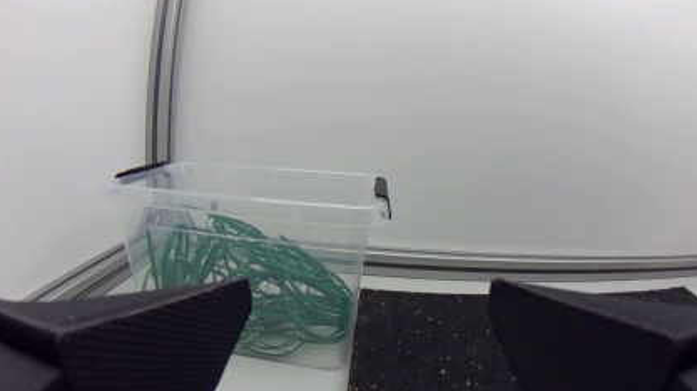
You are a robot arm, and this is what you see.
Seen from the camera, of point 251,57 and point 109,216 the further one is point 251,57.
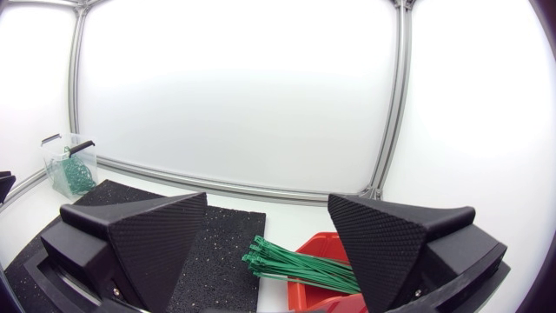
Seen from the camera, of point 122,136 and point 376,65 the further one is point 122,136.
